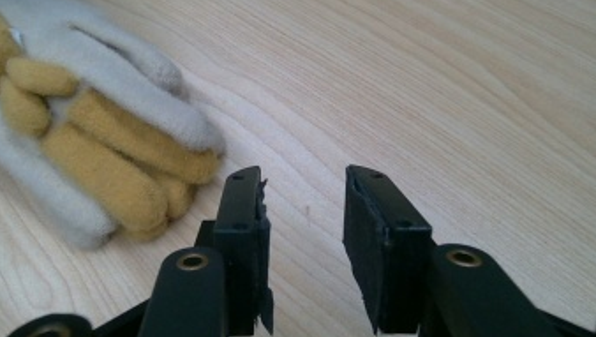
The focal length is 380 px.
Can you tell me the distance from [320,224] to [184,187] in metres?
0.064

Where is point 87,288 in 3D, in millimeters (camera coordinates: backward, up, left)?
(-153, -50, 88)

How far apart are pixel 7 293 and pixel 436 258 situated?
16.9 centimetres

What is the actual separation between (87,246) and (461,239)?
0.540 ft

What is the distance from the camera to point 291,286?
160mm

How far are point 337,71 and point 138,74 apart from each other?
0.108 m

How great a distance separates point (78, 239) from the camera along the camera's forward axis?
15.9 cm

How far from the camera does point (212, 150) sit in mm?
178

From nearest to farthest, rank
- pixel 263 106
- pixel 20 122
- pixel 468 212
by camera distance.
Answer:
1. pixel 20 122
2. pixel 468 212
3. pixel 263 106

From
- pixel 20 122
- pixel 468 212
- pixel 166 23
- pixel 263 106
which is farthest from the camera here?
pixel 166 23

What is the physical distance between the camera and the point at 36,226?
165 millimetres

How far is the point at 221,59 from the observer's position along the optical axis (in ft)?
0.720

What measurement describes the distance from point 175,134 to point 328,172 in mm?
74

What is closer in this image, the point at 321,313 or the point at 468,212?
the point at 321,313

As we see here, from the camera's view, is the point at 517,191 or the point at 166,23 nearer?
the point at 517,191

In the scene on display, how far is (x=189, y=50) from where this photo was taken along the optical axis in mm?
222

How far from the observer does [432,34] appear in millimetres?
237

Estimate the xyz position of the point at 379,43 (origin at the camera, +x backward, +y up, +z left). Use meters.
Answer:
(-0.231, 0.074, -0.048)

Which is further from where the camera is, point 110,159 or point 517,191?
point 517,191

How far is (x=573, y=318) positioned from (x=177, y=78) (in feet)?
0.672

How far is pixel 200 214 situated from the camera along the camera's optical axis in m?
0.173

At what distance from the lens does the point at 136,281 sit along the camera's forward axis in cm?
15.6

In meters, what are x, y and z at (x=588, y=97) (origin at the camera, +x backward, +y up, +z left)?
(-0.218, 0.038, -0.157)
